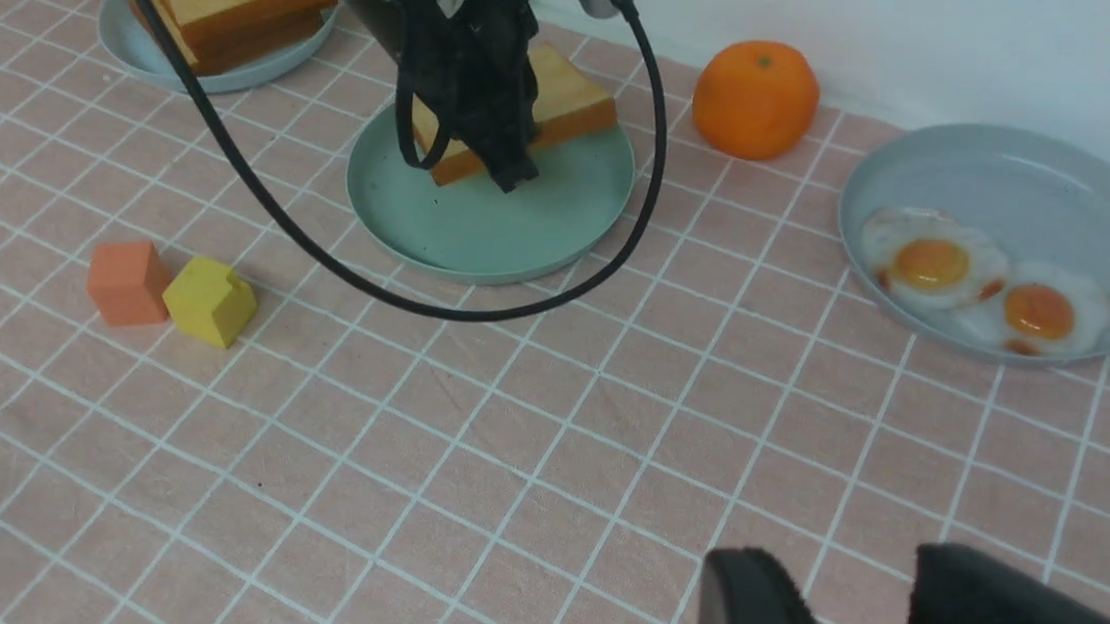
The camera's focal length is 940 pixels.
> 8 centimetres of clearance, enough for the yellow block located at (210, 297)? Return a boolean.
True
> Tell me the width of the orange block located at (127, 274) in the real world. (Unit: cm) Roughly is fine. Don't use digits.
Five centimetres
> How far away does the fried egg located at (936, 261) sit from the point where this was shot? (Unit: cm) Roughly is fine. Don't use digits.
Fifty-five centimetres
